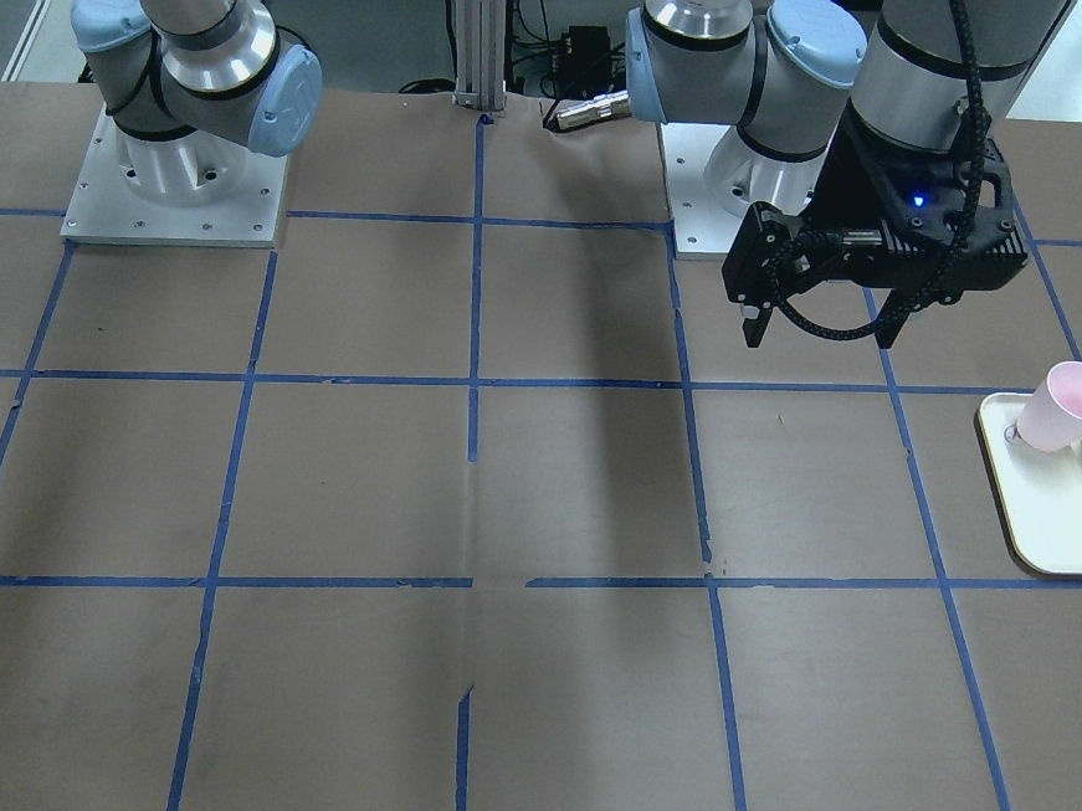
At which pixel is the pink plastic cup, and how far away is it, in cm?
(1071, 396), 94.2 cm
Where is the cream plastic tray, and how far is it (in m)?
(1056, 504), 0.922 m
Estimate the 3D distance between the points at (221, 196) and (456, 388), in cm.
40.2
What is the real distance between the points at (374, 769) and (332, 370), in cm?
43.3
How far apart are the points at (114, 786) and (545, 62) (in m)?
2.040
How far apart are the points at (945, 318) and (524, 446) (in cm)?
54.0
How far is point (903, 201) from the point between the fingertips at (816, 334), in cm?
17.7
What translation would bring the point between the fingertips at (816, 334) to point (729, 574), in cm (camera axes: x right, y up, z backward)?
-0.1, -20.3, -26.9
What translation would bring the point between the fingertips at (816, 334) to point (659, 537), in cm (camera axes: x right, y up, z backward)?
-6.9, -16.7, -28.8
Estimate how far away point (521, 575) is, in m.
0.860
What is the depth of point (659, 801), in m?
0.759
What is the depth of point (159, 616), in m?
0.820
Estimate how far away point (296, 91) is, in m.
0.892
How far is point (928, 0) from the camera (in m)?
0.392
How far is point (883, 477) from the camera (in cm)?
93.5
